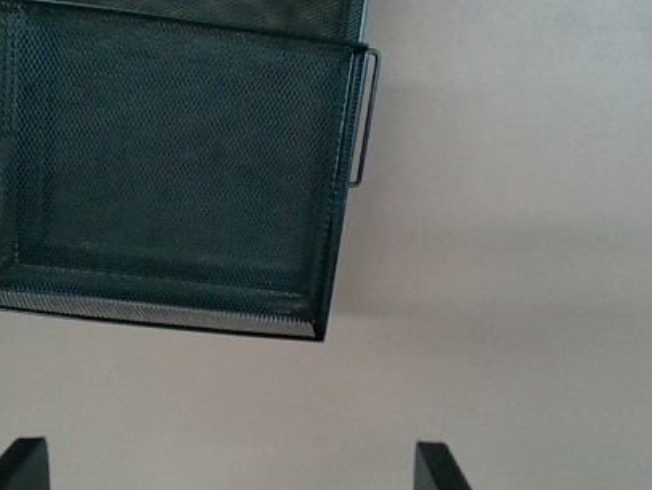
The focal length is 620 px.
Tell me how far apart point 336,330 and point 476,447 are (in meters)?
0.19

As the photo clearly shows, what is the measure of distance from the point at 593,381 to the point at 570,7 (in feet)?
1.16

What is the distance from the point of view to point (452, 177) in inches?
22.28

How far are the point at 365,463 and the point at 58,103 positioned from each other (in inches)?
17.37

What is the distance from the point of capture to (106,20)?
0.37 meters

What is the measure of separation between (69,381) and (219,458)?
0.16 m

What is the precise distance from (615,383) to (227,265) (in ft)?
1.32

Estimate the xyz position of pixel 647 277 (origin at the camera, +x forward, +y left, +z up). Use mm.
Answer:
(611, -304, -30)

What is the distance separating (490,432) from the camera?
0.63 metres

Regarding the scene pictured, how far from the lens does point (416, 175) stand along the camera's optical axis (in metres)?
0.56

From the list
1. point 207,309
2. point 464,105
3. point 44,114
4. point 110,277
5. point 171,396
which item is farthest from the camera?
point 171,396

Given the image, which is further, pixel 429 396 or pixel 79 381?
pixel 429 396

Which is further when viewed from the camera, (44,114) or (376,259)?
(376,259)

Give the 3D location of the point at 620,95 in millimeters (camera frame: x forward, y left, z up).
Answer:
(565, -260, 132)

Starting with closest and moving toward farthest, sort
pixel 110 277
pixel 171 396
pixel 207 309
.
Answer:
pixel 207 309 → pixel 110 277 → pixel 171 396

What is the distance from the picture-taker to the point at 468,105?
0.55 m

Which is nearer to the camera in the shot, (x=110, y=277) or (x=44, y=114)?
(x=44, y=114)

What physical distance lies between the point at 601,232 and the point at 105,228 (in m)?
0.45

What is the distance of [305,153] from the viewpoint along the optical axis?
45.6 centimetres

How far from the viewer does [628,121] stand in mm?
571

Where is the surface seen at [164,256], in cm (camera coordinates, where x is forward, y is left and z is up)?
(53.2, 14.0, -1.0)

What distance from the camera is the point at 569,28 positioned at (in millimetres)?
544

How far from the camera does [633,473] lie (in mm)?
664
